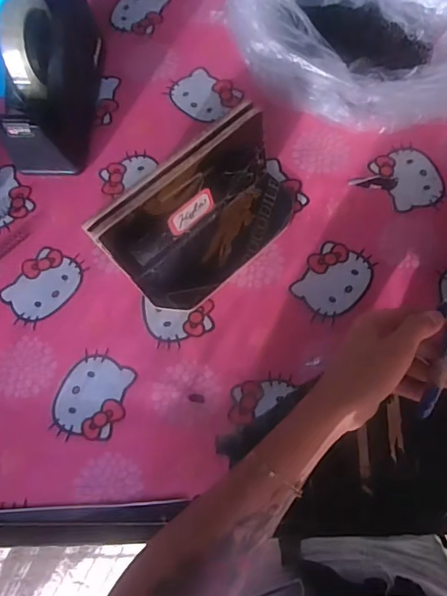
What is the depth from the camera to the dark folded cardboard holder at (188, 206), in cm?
48.3
